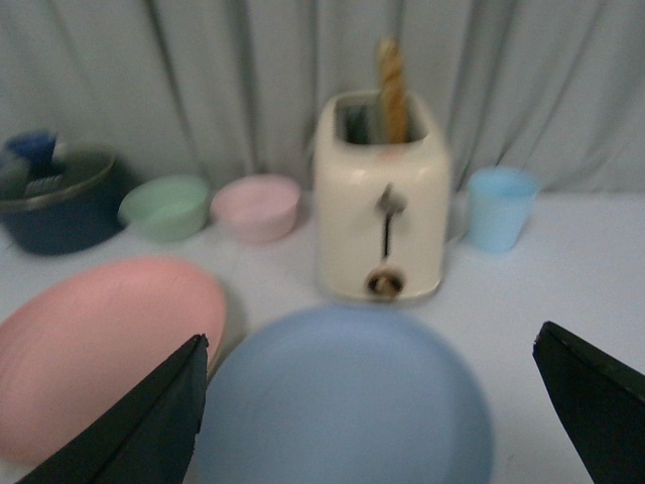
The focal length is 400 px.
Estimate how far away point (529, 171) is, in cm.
55.4
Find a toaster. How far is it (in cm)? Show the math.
Position in the image: (381, 194)
Endpoints: (314, 196), (448, 196)
Apparent size = 448 - 314 = 134 px
Real size: about 12.0 cm
Depth = focal length * real size / apparent size = 400 * 12.0 / 134 = 35.8 cm
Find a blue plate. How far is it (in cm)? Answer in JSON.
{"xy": [339, 395], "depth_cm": 34.1}
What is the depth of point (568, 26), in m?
0.42
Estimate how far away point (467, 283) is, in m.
0.45
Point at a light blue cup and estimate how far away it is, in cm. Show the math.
Position in the image: (498, 224)
Endpoints: (478, 247), (511, 167)
Apparent size = sqrt((511 - 478)^2 + (247 - 167)^2) = 87 px
Real size: about 10.3 cm
Depth = focal length * real size / apparent size = 400 * 10.3 / 87 = 47.4 cm
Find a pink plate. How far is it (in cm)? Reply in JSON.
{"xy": [88, 338], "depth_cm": 40.6}
